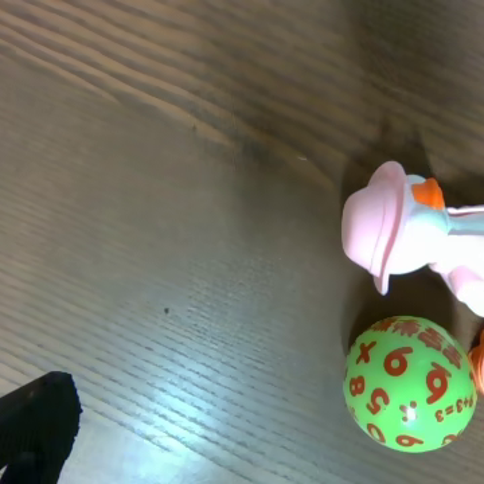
<question>Of the white-and-pink toy and the pink hat, how many sit further right in the photo than the pink hat: none or one?</question>
<answer>One</answer>
<question>After a quarter turn clockwise, is the pink hat above or below the white-and-pink toy?</question>
<answer>Above</answer>
